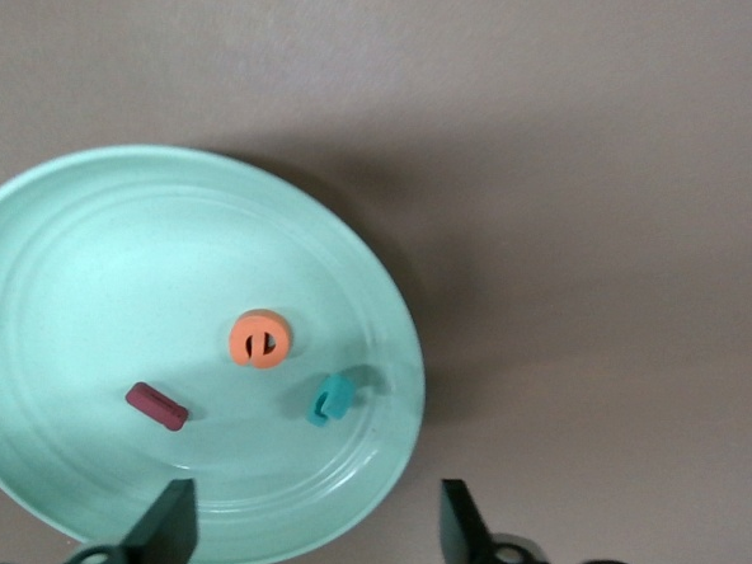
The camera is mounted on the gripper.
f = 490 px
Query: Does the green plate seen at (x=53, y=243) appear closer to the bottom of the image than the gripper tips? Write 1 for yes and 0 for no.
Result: 0
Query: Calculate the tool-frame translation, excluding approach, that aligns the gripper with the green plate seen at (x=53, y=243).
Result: left: 106 millimetres / up: 86 millimetres
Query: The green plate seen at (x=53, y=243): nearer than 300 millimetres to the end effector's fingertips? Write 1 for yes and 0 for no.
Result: 1
